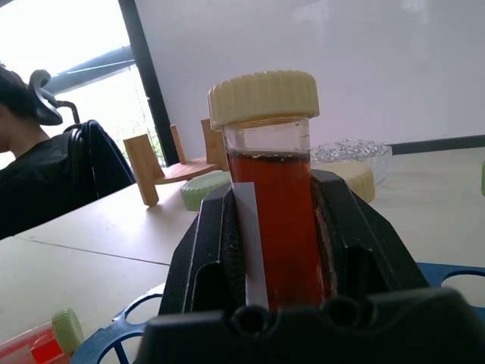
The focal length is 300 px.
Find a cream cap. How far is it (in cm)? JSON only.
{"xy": [264, 95], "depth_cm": 7.8}
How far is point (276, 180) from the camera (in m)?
0.082
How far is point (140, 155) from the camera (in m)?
0.571
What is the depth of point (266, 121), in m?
0.081
